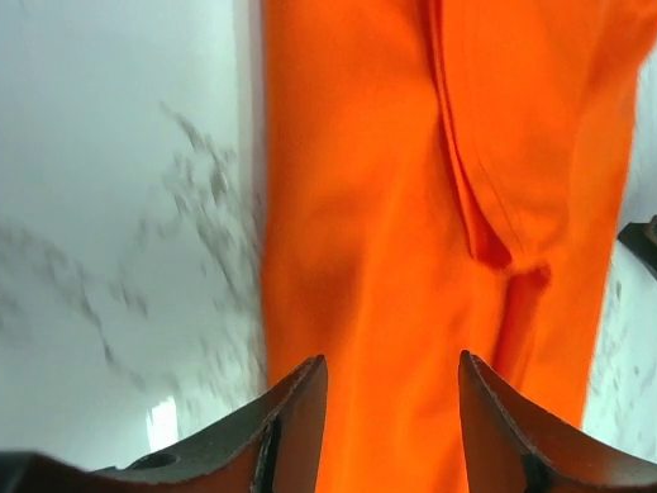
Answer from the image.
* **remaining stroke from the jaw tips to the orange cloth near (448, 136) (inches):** 3.3
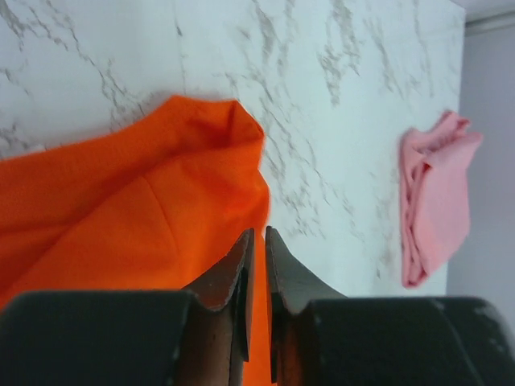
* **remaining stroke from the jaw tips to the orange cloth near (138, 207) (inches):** 0.6
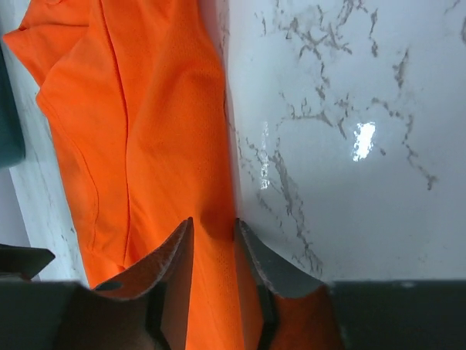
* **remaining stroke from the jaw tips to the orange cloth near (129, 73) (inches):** 3.2
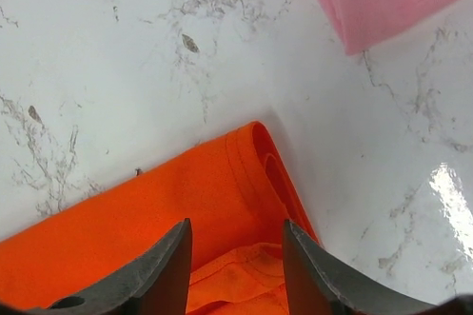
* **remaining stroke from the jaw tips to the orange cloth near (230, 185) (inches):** 1.3
